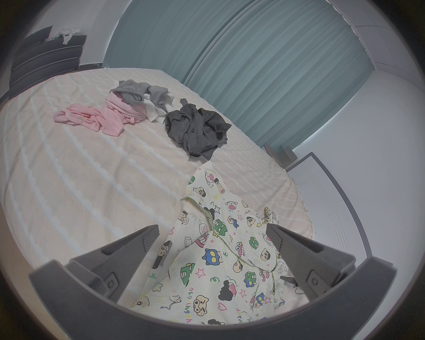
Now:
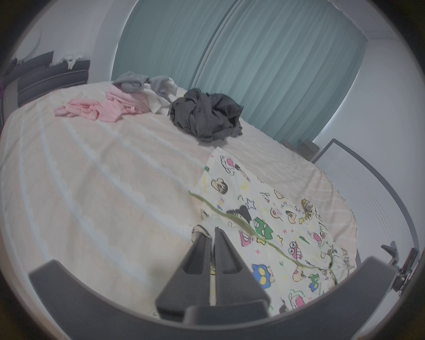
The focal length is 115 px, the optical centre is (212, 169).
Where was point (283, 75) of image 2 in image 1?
[278, 85]
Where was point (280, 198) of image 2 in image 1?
[246, 206]
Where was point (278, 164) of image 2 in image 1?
[253, 173]
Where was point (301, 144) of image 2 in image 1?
[281, 150]
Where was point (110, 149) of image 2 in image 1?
[120, 168]
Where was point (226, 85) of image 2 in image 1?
[221, 83]
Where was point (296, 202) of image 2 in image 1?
[259, 209]
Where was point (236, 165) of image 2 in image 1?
[216, 179]
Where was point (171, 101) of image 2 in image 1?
[167, 111]
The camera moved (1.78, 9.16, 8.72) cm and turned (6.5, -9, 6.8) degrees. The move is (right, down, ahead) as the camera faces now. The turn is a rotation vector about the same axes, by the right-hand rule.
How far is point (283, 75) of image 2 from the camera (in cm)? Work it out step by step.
Same point in image 1: (278, 85)
Lens distortion: too large to triangulate
Depth ≈ 92.2 cm
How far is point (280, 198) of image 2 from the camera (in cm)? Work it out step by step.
Same point in image 1: (246, 206)
Lens distortion: too large to triangulate
Depth ≈ 29.4 cm
